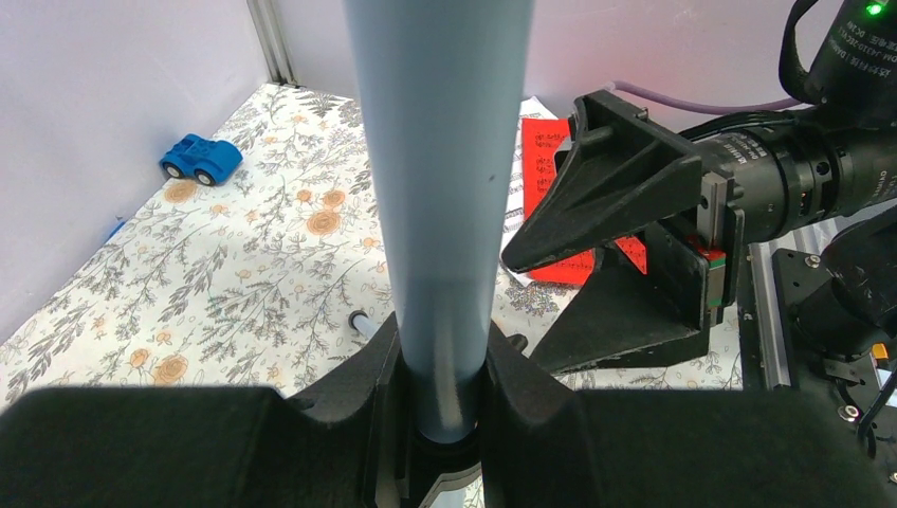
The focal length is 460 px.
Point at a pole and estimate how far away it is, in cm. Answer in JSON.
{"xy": [440, 50], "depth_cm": 4.8}
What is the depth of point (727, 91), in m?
0.608
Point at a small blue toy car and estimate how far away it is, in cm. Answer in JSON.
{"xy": [203, 159], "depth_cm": 57.2}
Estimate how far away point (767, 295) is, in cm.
47.8
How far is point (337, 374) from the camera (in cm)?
9.0
